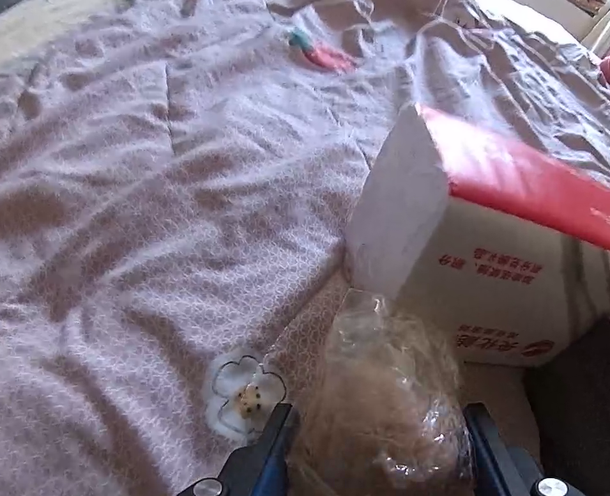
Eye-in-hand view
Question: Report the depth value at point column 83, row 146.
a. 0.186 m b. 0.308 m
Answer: a.

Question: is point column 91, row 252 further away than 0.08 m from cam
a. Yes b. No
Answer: a.

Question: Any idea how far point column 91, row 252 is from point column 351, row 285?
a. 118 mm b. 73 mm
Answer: a.

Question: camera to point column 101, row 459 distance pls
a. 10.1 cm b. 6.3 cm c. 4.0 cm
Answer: a.

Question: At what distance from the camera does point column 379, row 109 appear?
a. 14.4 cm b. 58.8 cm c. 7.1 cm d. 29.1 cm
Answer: d.

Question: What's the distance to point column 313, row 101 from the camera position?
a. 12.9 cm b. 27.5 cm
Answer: b.

